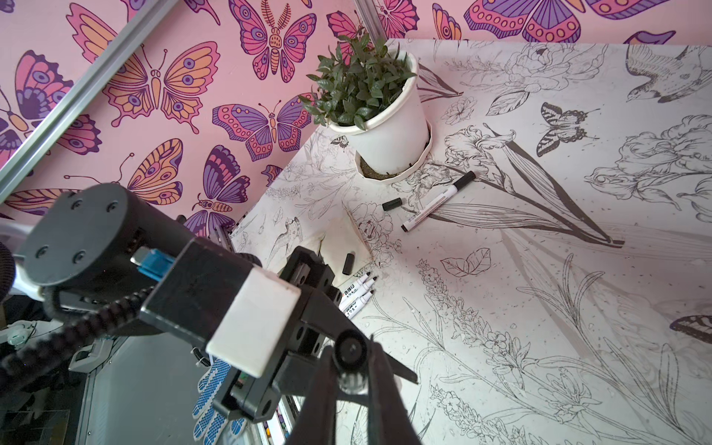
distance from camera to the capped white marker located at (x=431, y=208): 405 millimetres
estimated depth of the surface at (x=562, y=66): 407 millimetres
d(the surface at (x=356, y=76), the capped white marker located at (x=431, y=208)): 224 millimetres
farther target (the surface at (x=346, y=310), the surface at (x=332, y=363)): the surface at (x=346, y=310)
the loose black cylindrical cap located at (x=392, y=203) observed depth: 450 millimetres
